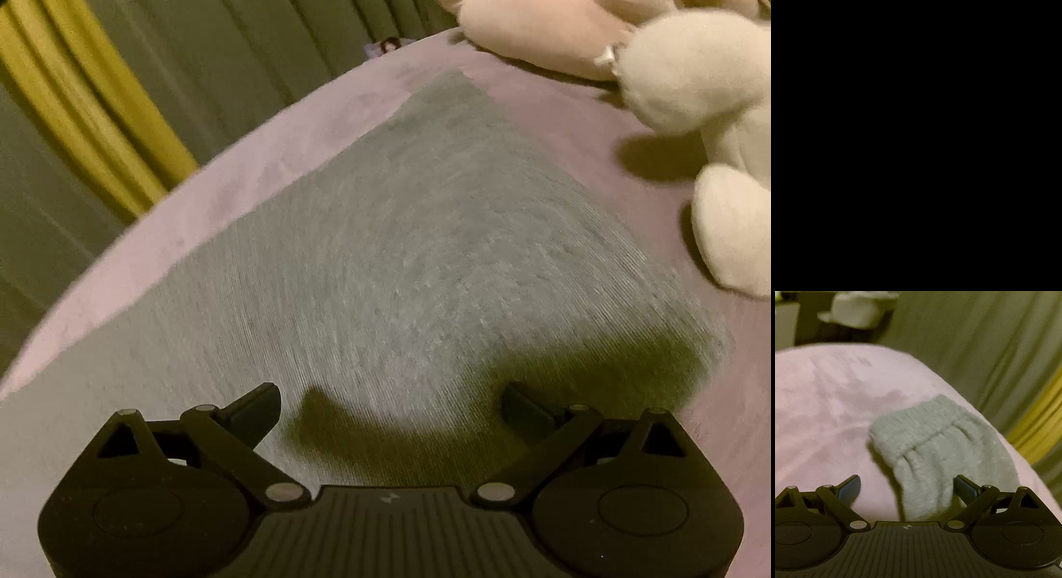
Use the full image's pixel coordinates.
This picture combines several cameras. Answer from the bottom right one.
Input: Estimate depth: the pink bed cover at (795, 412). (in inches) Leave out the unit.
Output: 6.8
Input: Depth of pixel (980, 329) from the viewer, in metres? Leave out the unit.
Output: 0.848
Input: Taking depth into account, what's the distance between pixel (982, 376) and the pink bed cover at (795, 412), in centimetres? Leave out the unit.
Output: 106.2
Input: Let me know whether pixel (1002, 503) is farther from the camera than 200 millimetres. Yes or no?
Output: No
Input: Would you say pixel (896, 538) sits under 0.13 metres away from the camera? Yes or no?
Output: Yes
